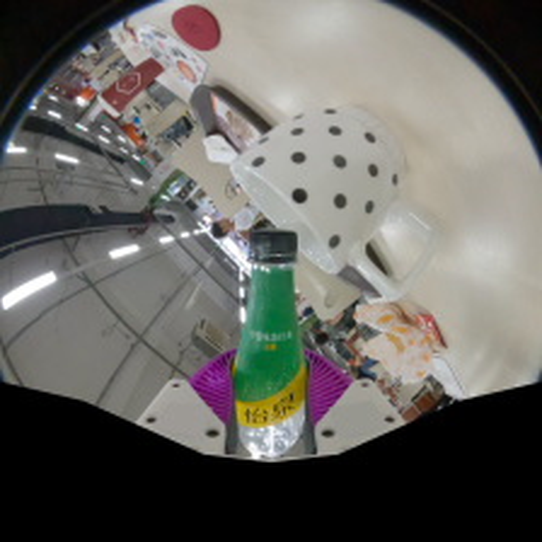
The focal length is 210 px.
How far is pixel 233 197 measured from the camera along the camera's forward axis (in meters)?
0.614

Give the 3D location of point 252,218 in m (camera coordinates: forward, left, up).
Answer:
(2.305, 0.218, 0.567)

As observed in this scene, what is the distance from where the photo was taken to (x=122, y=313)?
3.207m

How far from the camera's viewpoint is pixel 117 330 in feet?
9.484

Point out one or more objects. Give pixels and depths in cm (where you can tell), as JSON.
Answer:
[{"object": "black cap", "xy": [274, 245]}, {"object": "dim ceiling", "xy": [97, 243], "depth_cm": 362.0}, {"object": "green bottle", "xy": [269, 339]}, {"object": "white dotted mug", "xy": [327, 170], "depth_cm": 8.0}]

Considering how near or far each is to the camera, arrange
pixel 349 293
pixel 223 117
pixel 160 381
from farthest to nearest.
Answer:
1. pixel 160 381
2. pixel 349 293
3. pixel 223 117

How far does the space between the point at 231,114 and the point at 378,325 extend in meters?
0.378

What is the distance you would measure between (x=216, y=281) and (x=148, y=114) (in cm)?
593.6

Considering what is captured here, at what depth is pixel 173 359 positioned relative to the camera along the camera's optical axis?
3.663 m

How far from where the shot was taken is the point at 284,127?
9.5cm

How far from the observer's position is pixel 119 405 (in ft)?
6.239

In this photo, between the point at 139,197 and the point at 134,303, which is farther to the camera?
the point at 139,197

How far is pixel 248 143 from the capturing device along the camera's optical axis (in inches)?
10.69

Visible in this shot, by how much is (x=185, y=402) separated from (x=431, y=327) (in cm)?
27.8

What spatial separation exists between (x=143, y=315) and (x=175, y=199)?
186.71 inches

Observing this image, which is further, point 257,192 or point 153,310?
point 153,310

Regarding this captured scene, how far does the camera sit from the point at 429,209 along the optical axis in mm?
105

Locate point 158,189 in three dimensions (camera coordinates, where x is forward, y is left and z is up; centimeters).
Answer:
(560.8, 358.2, 251.3)
